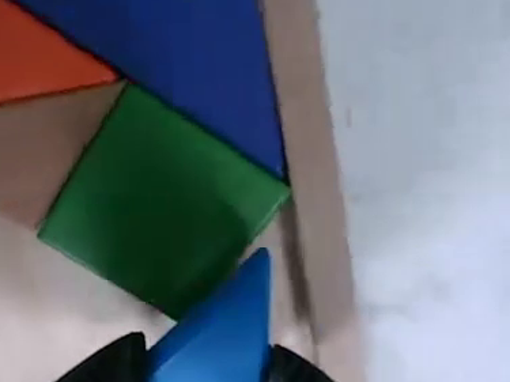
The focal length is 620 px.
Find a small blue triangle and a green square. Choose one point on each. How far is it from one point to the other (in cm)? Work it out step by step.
Small blue triangle: at (211, 359), depth ≈ 11.7 cm
Green square: at (159, 210), depth ≈ 13.6 cm
Offset across the image ≈ 3.2 cm
Depth offset = 13.6 - 11.7 = 1.9 cm
Total distance = sqrt(offset across the image^2 + depth offset^2) = sqrt(3.2^2 + 1.9^2) = 3.7 cm
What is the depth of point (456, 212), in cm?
15.5
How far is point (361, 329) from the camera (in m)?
0.16
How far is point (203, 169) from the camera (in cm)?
13.3
